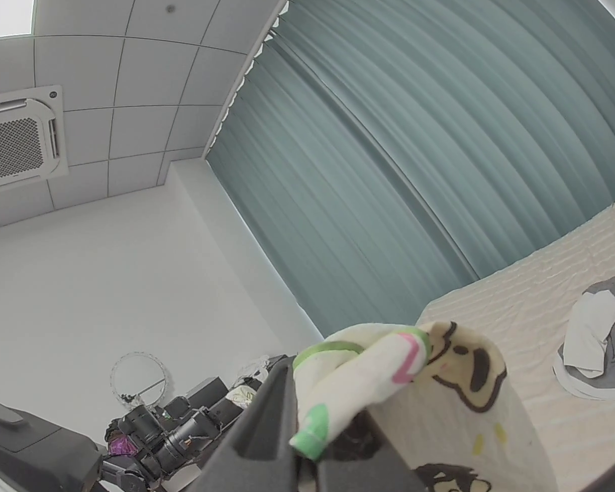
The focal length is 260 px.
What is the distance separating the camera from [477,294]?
49.62 inches

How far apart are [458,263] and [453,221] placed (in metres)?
0.278

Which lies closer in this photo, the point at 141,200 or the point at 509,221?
the point at 509,221

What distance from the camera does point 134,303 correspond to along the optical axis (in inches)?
83.53

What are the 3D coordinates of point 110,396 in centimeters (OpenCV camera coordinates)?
(-160.0, 127.8, 165.0)

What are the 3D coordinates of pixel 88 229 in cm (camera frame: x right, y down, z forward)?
(-222.9, -12.4, 214.3)

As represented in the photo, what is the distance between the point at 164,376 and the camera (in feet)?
6.469

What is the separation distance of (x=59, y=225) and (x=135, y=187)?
962mm

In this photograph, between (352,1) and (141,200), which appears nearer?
(352,1)

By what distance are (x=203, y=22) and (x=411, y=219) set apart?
2.121 metres

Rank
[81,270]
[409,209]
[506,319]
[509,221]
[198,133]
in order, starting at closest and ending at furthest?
[506,319] → [509,221] → [409,209] → [81,270] → [198,133]

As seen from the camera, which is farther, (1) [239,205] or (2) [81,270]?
(1) [239,205]

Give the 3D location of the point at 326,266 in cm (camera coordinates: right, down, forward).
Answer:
(17.0, 18.6, 233.6)

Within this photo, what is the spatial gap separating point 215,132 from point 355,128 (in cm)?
175.7

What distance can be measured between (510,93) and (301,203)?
1742 mm

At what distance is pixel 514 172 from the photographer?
1223 mm

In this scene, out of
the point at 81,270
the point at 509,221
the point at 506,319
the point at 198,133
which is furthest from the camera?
the point at 198,133

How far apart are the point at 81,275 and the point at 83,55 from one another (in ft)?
6.151

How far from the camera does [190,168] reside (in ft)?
9.143

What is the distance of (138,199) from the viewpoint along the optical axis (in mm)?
2606

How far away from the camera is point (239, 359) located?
239.4cm

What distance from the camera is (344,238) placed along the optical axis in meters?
2.115

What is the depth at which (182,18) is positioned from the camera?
1.319 metres
